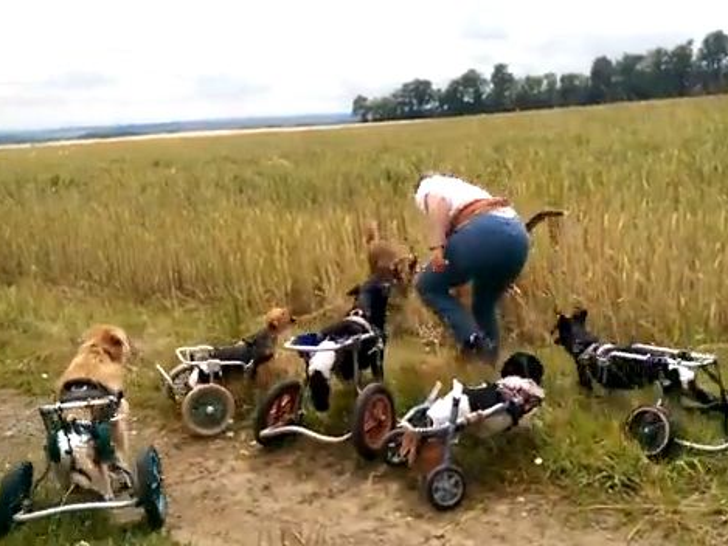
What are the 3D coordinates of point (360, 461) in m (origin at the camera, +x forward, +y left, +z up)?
(4.37, 0.01, -0.82)

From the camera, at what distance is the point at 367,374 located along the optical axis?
500cm

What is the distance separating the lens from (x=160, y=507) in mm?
3847

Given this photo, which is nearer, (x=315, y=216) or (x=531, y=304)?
(x=531, y=304)

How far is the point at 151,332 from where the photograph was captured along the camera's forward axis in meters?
7.04

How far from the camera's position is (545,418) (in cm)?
421

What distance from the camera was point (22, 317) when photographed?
7674 millimetres

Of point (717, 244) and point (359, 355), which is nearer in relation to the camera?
point (359, 355)

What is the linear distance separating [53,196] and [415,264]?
34.1 feet

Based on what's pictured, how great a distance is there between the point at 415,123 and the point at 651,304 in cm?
4379

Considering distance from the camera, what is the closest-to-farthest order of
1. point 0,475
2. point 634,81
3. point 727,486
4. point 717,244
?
point 727,486 → point 0,475 → point 717,244 → point 634,81

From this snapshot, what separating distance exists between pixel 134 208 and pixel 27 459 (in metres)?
6.76

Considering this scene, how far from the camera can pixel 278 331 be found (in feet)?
16.5

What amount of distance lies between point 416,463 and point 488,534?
1.71 ft

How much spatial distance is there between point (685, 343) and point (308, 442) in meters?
2.07

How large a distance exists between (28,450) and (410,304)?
2341 mm

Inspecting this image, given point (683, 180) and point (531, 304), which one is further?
point (683, 180)

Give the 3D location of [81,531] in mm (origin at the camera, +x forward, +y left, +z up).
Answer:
(3820, 1057, -968)

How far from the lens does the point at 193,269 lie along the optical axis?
810cm

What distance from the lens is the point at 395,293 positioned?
5.73 m

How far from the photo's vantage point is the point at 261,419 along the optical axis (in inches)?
181

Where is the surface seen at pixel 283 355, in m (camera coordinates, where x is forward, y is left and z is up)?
(5.37, 0.43, -0.44)

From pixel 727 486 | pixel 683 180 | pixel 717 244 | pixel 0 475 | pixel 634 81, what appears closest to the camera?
pixel 727 486
